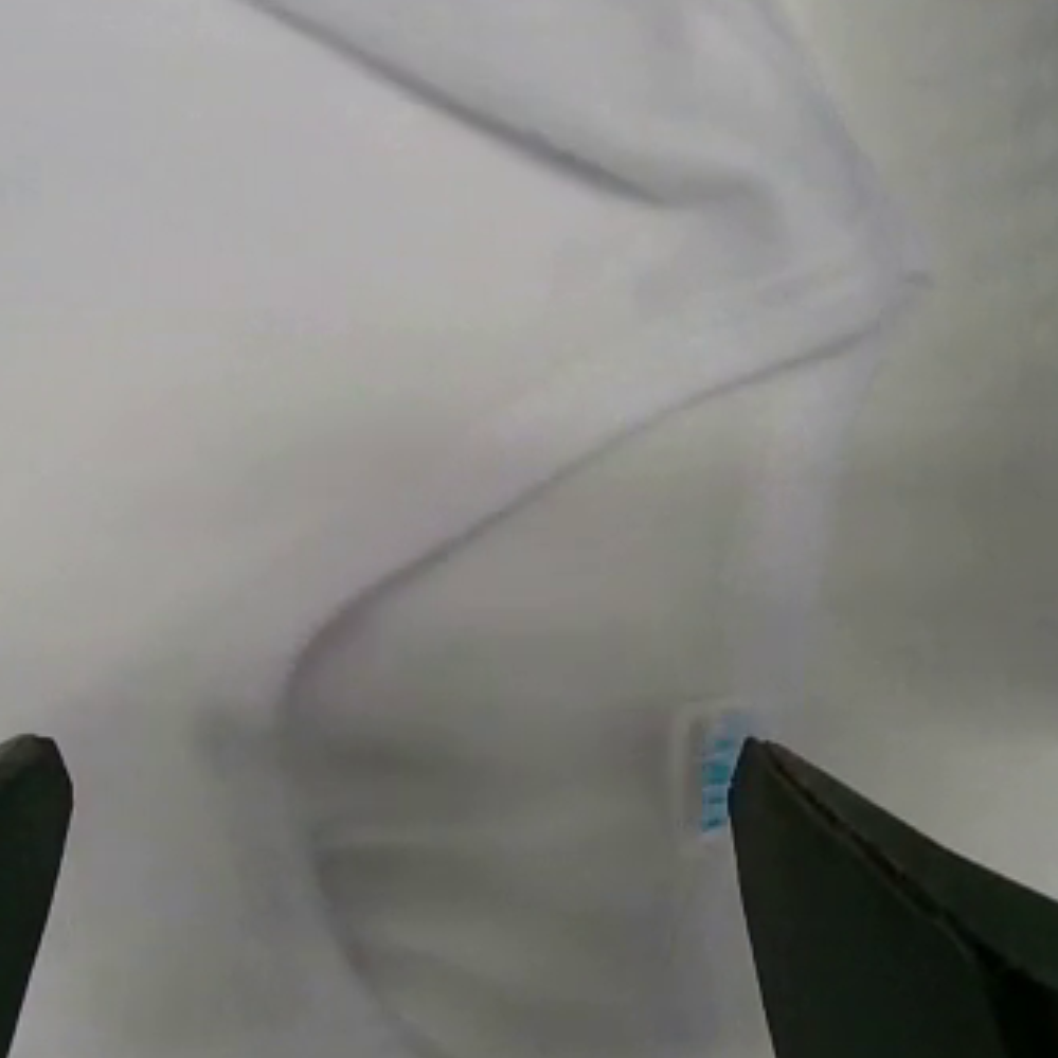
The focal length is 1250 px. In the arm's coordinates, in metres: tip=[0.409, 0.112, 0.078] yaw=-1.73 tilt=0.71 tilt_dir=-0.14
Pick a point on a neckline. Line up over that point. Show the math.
Neckline: pixel (484, 802)
Going straight down, the gripper lands at: (417, 658)
Gap right in the picture ≈ 0.011 m
Gap up in the picture ≈ -0.026 m
Picture right, in the arm's axes = (cos(yaw), sin(yaw)) = (cos(-1.73), sin(-1.73)) = (-0.159, -0.987)
Picture up, in the arm's axes = (-sin(yaw), cos(yaw)) = (0.987, -0.159)
Move = gap right × picture right + gap up × picture up = 0.011 × (-0.159, -0.987) + (-0.026) × (0.987, -0.159) = (-0.027, -0.007) m
New position = tip + move = (0.409, 0.112) + (-0.027, -0.007) = (0.382, 0.105) m
Distance to move = √((-0.027)² + (-0.007)²) = 0.028 m
Lined up before moving (within 0.02 m)? 0.028 ≥ 0.02, so no
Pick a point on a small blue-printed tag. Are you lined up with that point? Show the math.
Small blue-printed tag: pixel (710, 764)
Going straight down, the gripper lands at: (417, 658)
Gap right in the picture ≈ 0.052 m
Gap up in the picture ≈ -0.018 m
Picture right, in the arm's axes = (cos(yaw), sin(yaw)) = (cos(-1.73), sin(-1.73)) = (-0.159, -0.987)
Picture up, in the arm's axes = (-sin(yaw), cos(yaw)) = (0.987, -0.159)
Move = gap right × picture right + gap up × picture up = 0.052 × (-0.159, -0.987) + (-0.018) × (0.987, -0.159) = (-0.026, -0.048) m
New position = tip + move = (0.409, 0.112) + (-0.026, -0.048) = (0.383, 0.064) m
Distance to move = √((-0.026)² + (-0.048)²) = 0.055 m
Lined up (within 0.02 m)? 0.055 ≥ 0.02, so no
